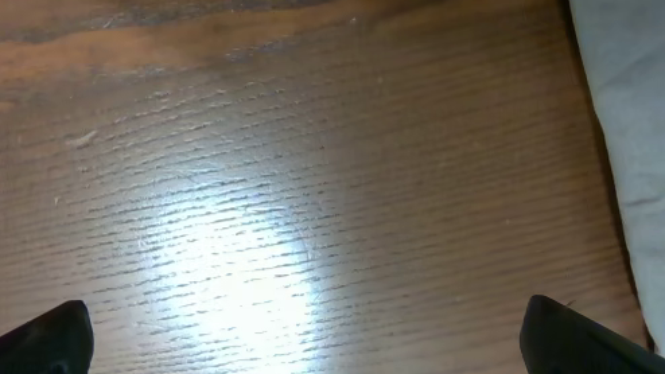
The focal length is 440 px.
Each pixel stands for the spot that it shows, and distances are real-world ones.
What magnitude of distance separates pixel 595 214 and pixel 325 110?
4.91 inches

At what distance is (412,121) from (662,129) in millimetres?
86

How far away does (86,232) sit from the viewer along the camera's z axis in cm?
17.2

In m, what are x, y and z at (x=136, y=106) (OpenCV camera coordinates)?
(-0.073, -0.030, 0.157)

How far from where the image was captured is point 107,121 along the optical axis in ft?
0.52

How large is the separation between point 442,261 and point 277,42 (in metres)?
0.11

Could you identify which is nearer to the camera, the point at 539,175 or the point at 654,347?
the point at 539,175

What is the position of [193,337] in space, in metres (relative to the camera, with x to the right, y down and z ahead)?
(-0.063, 0.068, 0.195)

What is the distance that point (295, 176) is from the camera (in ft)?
0.57

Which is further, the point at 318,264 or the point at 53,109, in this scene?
the point at 318,264

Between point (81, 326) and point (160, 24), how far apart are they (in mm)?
104

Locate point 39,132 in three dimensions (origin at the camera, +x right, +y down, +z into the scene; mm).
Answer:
(-110, -21, 156)

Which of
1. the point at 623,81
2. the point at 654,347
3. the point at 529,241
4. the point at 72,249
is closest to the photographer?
the point at 623,81

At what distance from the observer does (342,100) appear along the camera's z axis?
165 millimetres

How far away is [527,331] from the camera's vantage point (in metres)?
0.10

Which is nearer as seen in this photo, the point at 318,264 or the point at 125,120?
the point at 125,120

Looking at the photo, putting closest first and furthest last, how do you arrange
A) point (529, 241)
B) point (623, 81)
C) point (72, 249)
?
1. point (623, 81)
2. point (72, 249)
3. point (529, 241)

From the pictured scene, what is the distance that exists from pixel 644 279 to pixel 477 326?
0.228 feet

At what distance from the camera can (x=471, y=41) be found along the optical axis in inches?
6.38

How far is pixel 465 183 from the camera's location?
18.2 centimetres

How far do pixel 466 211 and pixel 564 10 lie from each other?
0.08 metres

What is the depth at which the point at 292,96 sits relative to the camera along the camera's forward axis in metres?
0.16

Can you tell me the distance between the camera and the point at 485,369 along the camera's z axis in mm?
217
